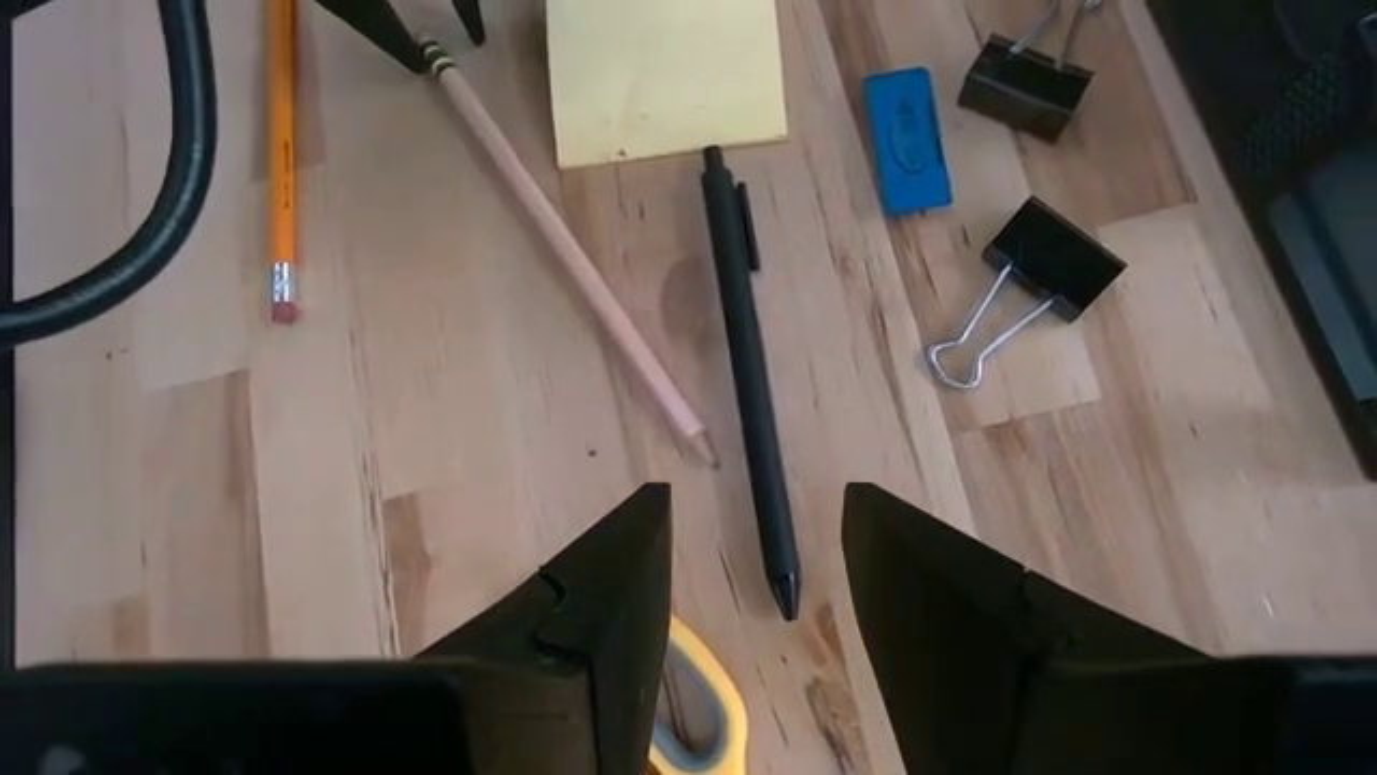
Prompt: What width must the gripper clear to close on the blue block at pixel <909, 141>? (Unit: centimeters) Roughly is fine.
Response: Maybe 2 cm.

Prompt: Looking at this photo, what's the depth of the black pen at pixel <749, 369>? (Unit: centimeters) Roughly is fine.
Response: The camera is 21 cm from the black pen at pixel <749, 369>.

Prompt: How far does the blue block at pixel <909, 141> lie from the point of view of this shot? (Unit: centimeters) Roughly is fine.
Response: Roughly 21 cm from the viewpoint.

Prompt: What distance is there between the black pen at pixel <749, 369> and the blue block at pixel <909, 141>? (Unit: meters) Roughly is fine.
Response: Roughly 0.09 m in a straight line.

